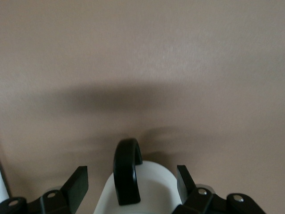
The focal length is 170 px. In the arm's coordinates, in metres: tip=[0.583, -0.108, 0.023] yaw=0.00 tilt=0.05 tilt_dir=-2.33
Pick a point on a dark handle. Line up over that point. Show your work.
Dark handle: at (126, 176)
Spot straight below the gripper: (131, 170)
Offset right in the image ≈ 0.000 m
Offset up in the image ≈ 0.016 m, after correcting for the viewing angle (in raw pixels, the point is below the landing spot)
Image right, in the arm's axes = (cos(yaw), sin(yaw)) = (cos(0.00), sin(0.00)) = (1.000, 0.000)
Image up, in the arm's axes = (-sin(yaw), cos(yaw)) = (0.000, 1.000)
Move = offset right × image right + offset up × image up = 0.000 × (1.000, 0.000) + 0.016 × (0.000, 1.000) = (0.000, 0.016) m
Target = tip + move = (0.583, -0.108) + (0.000, 0.016) = (0.583, -0.092) m
Length of the move = √(0.000² + 0.016²) = 0.016 m
Lined up before moving (within 0.02 m)? 0.016 < 0.02, so yes
